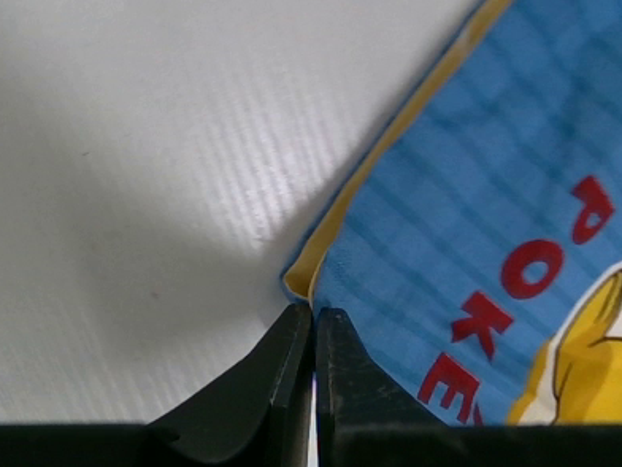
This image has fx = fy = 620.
**Question:** Next, the distance between the surface at column 613, row 261 and the surface at column 360, row 204. Measure in inches.
**Answer:** 3.4 inches

**Question:** Distance of the surface at column 386, row 34 relative to the surface at column 541, row 269 in inches?
**Answer:** 3.1 inches

**Question:** Estimate depth: the surface at column 575, row 35. Measure in inches.
**Answer:** 6.4 inches

**Question:** Which is at less depth: the surface at column 613, row 261 or the surface at column 386, row 34?
**Answer:** The surface at column 386, row 34

**Question:** distance the surface at column 575, row 35 and the surface at column 486, row 89
Measure in inches.
**Answer:** 1.2 inches

**Question:** Estimate the distance from the camera to the surface at column 162, row 350. Measure in inches.
**Answer:** 5.9 inches

